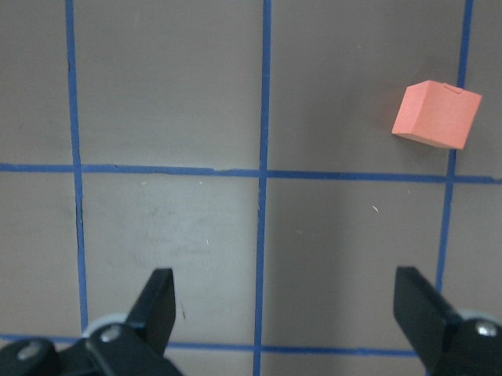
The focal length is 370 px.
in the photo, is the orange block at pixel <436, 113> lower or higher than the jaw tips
higher

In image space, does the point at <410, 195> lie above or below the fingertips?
above

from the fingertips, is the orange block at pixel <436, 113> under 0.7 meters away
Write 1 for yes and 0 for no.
1

